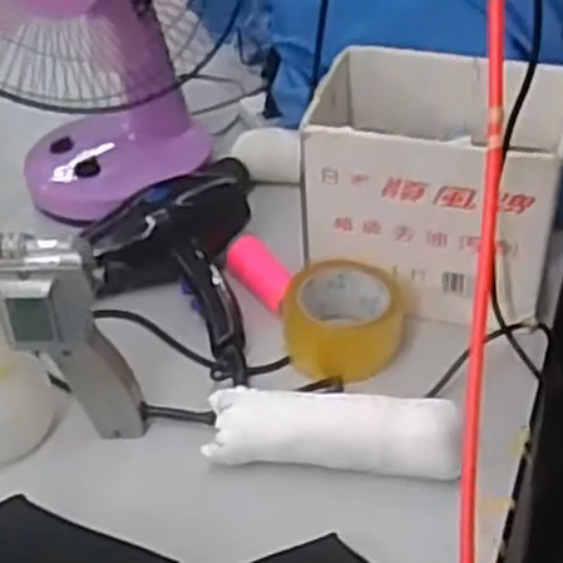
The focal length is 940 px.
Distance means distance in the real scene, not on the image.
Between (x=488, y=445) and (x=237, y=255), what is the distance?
32.5cm

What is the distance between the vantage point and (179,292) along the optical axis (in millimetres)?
928

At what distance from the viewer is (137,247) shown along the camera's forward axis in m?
0.949

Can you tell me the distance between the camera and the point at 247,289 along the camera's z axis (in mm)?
927

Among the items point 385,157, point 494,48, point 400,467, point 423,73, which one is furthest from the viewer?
point 423,73

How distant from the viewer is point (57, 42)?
99.0 cm

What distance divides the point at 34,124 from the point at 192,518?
1.991 ft

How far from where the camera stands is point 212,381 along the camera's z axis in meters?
0.843

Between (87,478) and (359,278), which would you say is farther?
(359,278)

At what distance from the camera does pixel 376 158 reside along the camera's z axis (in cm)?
82.1

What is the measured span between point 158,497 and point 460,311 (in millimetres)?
329

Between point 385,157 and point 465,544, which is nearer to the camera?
point 465,544

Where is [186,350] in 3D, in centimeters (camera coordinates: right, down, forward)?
(-8.7, 6.5, 87.3)

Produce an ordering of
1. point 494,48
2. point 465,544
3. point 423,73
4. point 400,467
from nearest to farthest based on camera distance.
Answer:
point 465,544, point 494,48, point 400,467, point 423,73

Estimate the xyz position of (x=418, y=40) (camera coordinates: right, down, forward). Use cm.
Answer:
(15.3, -26.3, 108.4)

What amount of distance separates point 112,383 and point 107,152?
0.401 metres

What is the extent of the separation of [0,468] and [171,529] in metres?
0.166

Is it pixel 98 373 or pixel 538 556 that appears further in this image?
pixel 538 556

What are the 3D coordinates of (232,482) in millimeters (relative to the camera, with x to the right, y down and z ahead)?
(-39, 161, 746)

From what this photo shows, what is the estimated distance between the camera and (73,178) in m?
1.101

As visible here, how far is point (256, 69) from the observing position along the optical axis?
1329 mm

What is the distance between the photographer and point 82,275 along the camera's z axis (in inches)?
27.89

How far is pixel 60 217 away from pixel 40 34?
20.3cm
